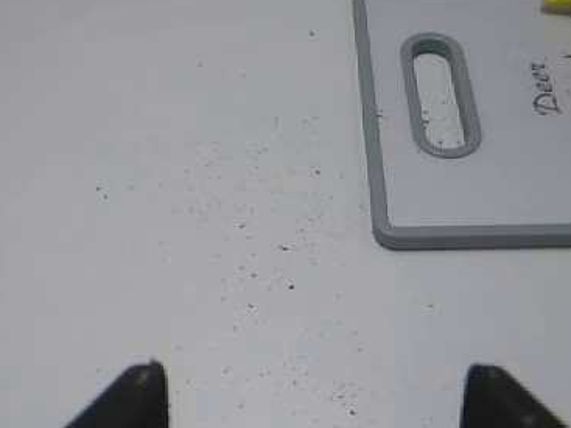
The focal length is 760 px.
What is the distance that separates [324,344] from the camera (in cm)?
37.0

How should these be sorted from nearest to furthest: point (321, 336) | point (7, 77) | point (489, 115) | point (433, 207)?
point (321, 336) < point (433, 207) < point (489, 115) < point (7, 77)

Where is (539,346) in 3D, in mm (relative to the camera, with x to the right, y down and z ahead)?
(122, 64, 366)

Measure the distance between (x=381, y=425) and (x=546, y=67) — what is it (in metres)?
0.26

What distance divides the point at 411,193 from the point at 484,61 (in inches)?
4.78

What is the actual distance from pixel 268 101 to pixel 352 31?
0.09 meters

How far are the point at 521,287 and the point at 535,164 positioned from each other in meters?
0.08

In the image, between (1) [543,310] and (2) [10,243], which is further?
(2) [10,243]

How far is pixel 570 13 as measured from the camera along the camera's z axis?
0.51 metres

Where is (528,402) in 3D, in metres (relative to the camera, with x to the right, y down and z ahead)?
(0.033, 0.026, 0.104)

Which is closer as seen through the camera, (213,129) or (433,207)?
(433,207)

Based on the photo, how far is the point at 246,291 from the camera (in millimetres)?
391

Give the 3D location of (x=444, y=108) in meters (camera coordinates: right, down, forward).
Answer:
(0.097, -0.065, 0.465)

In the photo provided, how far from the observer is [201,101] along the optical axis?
1.570 ft

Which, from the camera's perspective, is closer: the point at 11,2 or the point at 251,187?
the point at 251,187

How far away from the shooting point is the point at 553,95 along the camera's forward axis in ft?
1.52

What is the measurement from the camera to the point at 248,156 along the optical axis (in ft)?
1.47

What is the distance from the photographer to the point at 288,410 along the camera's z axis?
350 millimetres

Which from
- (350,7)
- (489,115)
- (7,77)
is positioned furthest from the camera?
(350,7)

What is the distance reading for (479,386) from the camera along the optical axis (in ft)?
0.36

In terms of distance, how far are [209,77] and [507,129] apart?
7.46 inches

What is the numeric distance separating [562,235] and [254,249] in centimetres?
16.2

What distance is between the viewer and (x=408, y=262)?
0.40 metres
